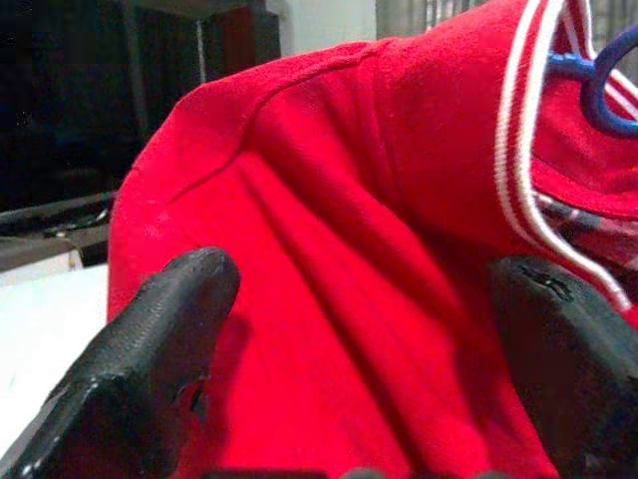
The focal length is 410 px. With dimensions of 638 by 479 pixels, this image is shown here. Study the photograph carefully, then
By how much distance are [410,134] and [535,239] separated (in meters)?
0.05

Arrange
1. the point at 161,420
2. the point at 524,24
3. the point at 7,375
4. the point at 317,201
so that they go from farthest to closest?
the point at 7,375 > the point at 317,201 > the point at 524,24 > the point at 161,420

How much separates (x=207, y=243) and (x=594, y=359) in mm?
107

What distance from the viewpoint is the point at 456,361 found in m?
0.11

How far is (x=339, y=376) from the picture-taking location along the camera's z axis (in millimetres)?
115

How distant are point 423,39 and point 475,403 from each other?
0.363 feet

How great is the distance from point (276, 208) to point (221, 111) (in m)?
0.04

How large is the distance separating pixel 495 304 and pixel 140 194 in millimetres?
118

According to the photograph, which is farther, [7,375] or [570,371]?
[7,375]

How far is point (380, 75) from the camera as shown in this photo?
0.14m

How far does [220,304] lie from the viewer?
0.09 meters

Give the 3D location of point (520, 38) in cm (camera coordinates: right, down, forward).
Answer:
(4.6, -4.7, 9.4)

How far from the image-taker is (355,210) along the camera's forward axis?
0.12 metres

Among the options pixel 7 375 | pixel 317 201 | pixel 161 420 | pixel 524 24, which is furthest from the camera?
pixel 7 375

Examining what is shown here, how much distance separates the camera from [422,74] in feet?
0.39

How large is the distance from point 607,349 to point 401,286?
6.0 cm

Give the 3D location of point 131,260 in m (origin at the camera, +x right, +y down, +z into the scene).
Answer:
(-0.059, 0.006, 0.125)

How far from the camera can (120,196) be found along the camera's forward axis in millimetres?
145

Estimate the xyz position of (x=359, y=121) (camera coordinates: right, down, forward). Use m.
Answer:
(0.012, -0.038, 0.130)

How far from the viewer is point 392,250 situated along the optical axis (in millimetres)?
119

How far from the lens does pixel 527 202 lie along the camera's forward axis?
0.308ft

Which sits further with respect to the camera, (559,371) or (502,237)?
(502,237)

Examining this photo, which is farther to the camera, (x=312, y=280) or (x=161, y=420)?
(x=312, y=280)
